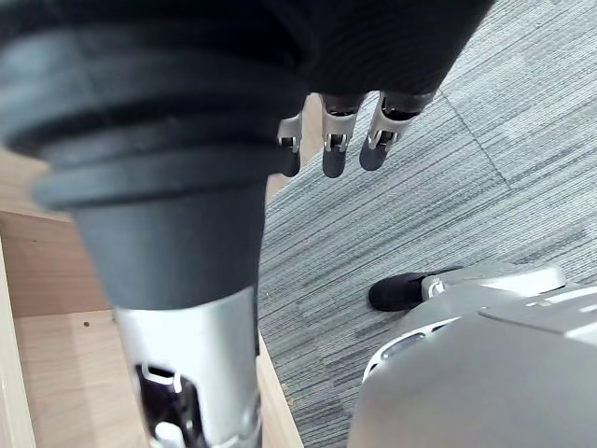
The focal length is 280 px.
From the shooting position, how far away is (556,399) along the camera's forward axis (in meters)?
0.07

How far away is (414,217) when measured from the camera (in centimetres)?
58.2

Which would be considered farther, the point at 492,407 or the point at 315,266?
the point at 315,266

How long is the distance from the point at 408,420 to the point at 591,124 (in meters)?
0.68

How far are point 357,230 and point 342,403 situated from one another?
0.37m

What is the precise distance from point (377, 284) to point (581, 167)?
1.351 feet

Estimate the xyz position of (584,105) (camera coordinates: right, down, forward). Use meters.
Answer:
(0.532, -0.234, 0.493)

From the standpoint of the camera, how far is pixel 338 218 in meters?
0.65

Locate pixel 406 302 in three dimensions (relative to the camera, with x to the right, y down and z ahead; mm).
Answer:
(221, 130, 539)

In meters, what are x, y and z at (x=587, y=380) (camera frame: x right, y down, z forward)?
(0.076, 0.037, 0.069)

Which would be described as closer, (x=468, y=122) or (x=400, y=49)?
(x=400, y=49)

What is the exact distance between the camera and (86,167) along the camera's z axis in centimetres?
4.8

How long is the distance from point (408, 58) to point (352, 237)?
1.884 ft

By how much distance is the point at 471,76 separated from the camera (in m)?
0.57

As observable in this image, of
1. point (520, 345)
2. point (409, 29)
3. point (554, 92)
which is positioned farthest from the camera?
point (554, 92)

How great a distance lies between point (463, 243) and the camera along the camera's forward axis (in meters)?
0.54

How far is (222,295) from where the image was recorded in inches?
2.46

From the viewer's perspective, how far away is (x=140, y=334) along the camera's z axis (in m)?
0.06

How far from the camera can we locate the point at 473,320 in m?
0.13

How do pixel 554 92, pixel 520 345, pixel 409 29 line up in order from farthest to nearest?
pixel 554 92 > pixel 520 345 > pixel 409 29

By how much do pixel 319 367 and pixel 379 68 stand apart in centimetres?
64.6

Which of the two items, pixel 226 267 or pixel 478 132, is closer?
pixel 226 267

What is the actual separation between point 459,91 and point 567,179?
0.856 ft
